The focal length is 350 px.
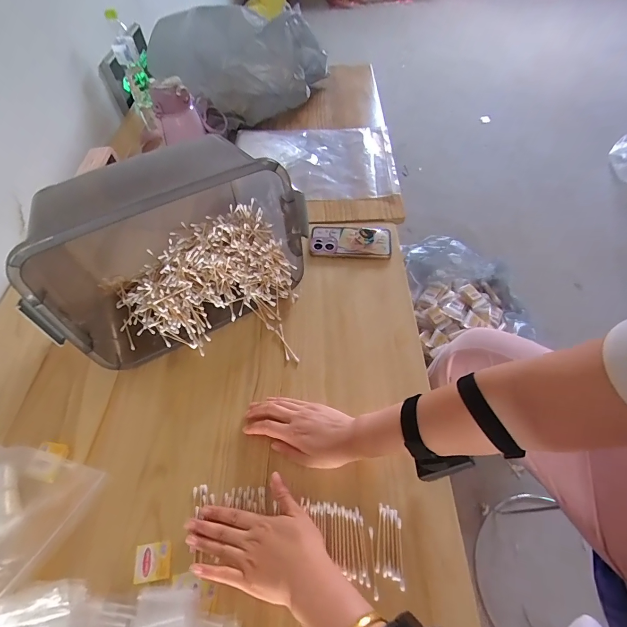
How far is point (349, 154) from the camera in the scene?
90.0cm

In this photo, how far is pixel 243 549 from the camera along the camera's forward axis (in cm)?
41.0

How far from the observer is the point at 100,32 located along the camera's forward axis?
4.930ft

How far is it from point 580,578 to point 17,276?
45.36 inches

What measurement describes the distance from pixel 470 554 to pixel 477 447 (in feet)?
2.201

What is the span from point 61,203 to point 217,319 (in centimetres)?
27.8

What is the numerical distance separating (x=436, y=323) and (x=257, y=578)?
2.578 feet

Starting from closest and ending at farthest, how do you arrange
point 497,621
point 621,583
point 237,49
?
point 621,583, point 497,621, point 237,49

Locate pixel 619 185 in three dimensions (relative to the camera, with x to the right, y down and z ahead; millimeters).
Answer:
(1243, -521, 1405)

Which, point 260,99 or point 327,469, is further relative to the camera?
point 260,99

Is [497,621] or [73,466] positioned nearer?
[73,466]

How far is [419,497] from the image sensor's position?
0.451 metres

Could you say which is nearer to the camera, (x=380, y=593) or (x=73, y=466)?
(x=380, y=593)

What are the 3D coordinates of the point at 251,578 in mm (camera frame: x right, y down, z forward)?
(-69, 297, 387)

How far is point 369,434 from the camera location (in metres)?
0.433

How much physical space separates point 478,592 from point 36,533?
87.6cm

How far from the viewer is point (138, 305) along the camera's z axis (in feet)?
2.016

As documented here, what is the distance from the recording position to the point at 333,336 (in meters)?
0.595

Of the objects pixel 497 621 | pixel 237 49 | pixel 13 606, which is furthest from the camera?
pixel 237 49

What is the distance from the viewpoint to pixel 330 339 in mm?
590

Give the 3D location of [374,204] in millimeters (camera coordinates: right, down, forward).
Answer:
(133, -238, 753)

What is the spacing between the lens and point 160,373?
1.834 ft

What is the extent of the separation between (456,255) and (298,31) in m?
0.815
